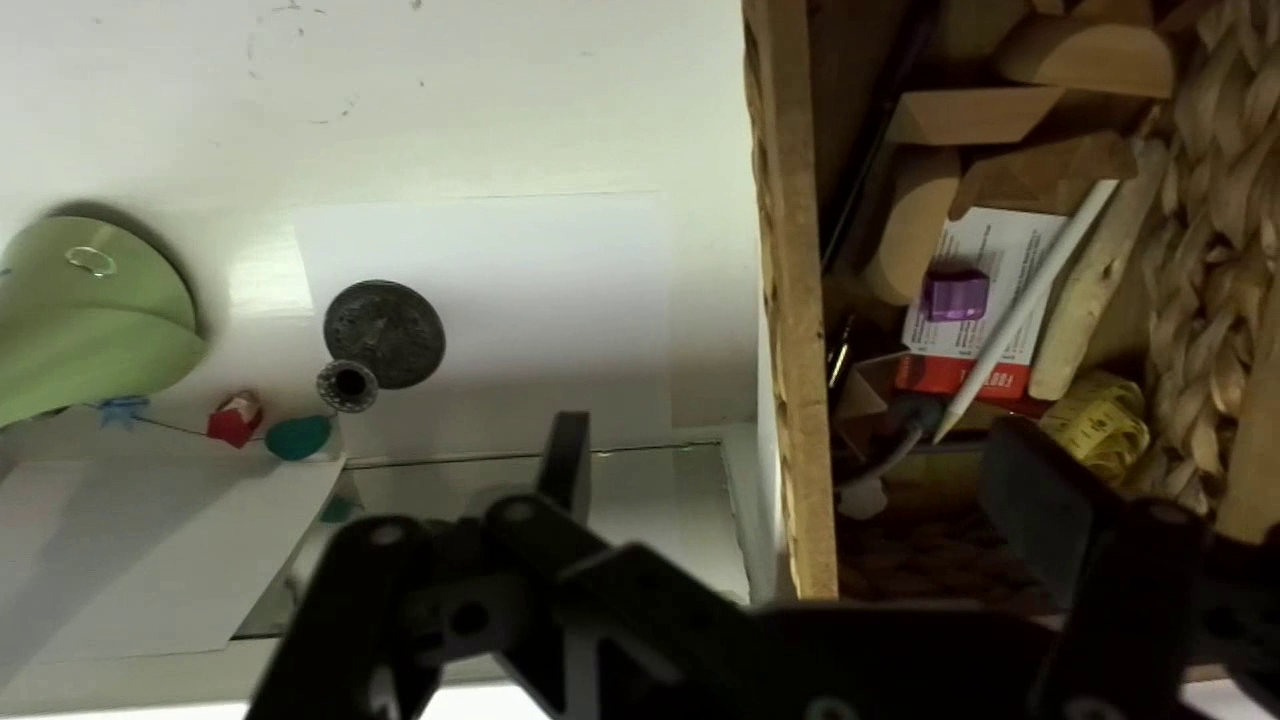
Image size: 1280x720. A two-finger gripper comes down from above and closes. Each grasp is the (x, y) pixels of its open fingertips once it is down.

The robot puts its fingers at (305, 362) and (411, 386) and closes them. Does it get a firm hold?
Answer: Yes

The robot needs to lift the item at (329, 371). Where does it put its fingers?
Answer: [[320, 348], [395, 394]]

